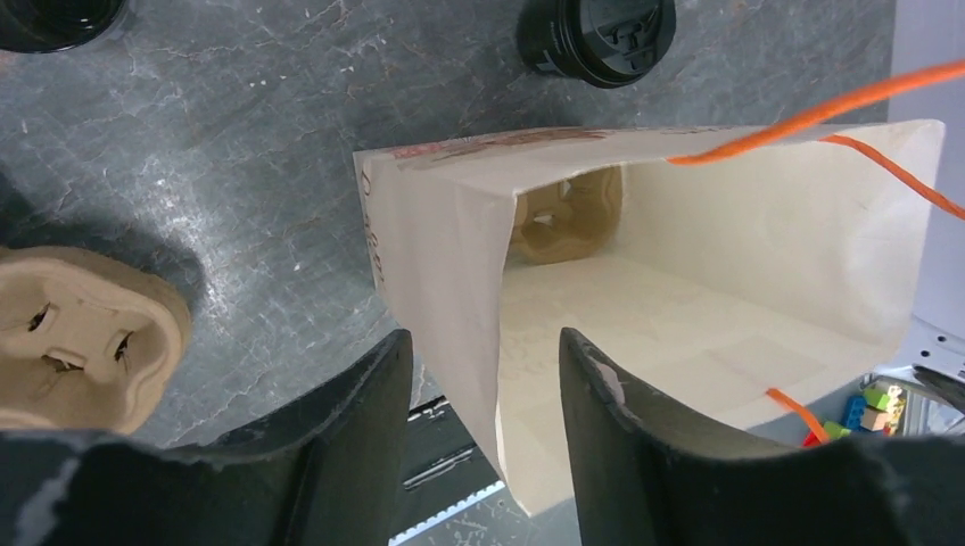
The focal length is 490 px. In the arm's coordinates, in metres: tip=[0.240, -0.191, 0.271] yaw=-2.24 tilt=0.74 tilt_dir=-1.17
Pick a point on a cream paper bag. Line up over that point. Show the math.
Cream paper bag: at (742, 295)
Where the gripper would land: (349, 221)
Error right in the picture ≈ 0.216 m
Error up in the picture ≈ -0.037 m
Picture right, in the arm's axes = (cos(yaw), sin(yaw)) = (cos(-2.24), sin(-2.24)) = (-0.620, -0.784)
Picture up, in the arm's axes = (-sin(yaw), cos(yaw)) = (0.784, -0.620)
Move = error right × picture right + error up × picture up = 0.216 × (-0.620, -0.784) + (-0.037) × (0.784, -0.620) = (-0.163, -0.146) m
Goal = tip + move = (0.240, -0.191) + (-0.163, -0.146) = (0.077, -0.337) m
Distance to move = √((-0.163)² + (-0.146)²) = 0.219 m
Lined up before the move (within 0.02 m)? 0.219 ≥ 0.02, so no
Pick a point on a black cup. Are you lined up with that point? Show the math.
Black cup: at (594, 40)
Where the gripper would land: (349, 221)
Error right in the picture ≈ 0.145 m
Error up in the picture ≈ 0.122 m
Picture right, in the arm's axes = (cos(yaw), sin(yaw)) = (cos(-2.24), sin(-2.24)) = (-0.620, -0.784)
Picture up, in the arm's axes = (-sin(yaw), cos(yaw)) = (0.784, -0.620)
Move = error right × picture right + error up × picture up = 0.145 × (-0.620, -0.784) + 0.122 × (0.784, -0.620) = (0.006, -0.189) m
Goal = tip + move = (0.240, -0.191) + (0.006, -0.189) = (0.246, -0.380) m
Distance to move = √(0.006² + (-0.189)²) = 0.189 m
Lined up (within 0.02 m)? 0.189 ≥ 0.02, so no
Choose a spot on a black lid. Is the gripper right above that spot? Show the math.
Black lid: at (628, 27)
Where the gripper would land: (349, 221)
Error right in the picture ≈ 0.173 m
Error up in the picture ≈ 0.133 m
Picture right, in the arm's axes = (cos(yaw), sin(yaw)) = (cos(-2.24), sin(-2.24)) = (-0.620, -0.784)
Picture up, in the arm's axes = (-sin(yaw), cos(yaw)) = (0.784, -0.620)
Move = error right × picture right + error up × picture up = 0.173 × (-0.620, -0.784) + 0.133 × (0.784, -0.620) = (-0.003, -0.218) m
Goal = tip + move = (0.240, -0.191) + (-0.003, -0.218) = (0.237, -0.409) m
Distance to move = √((-0.003)² + (-0.218)²) = 0.218 m
Lined up (within 0.02 m)? 0.218 ≥ 0.02, so no
